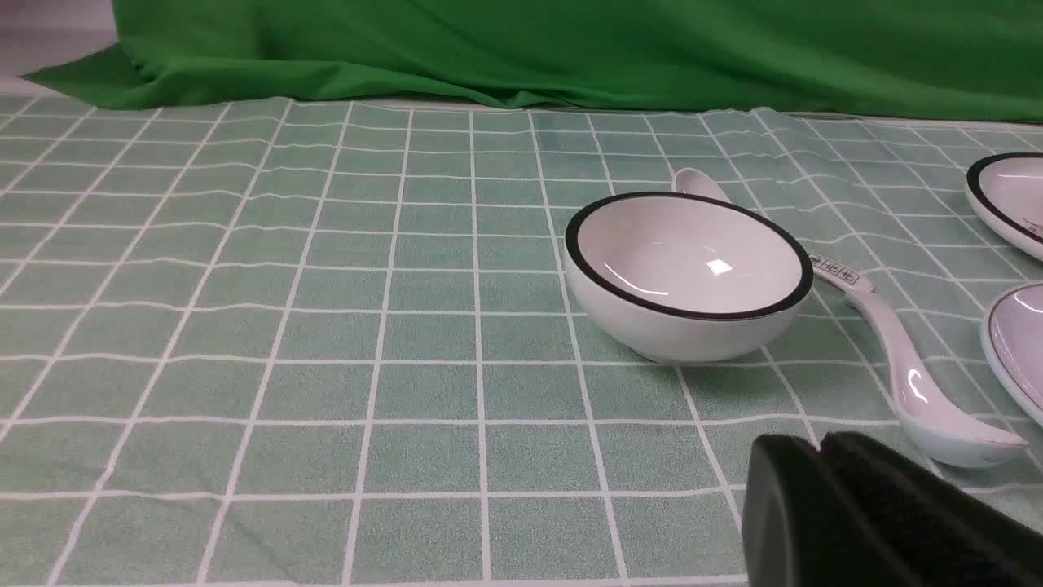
> Would you mind estimating how wide the bowl @ <686, 270> is?
[1] 0.111 m [2] 0.061 m
[1] 0.111 m
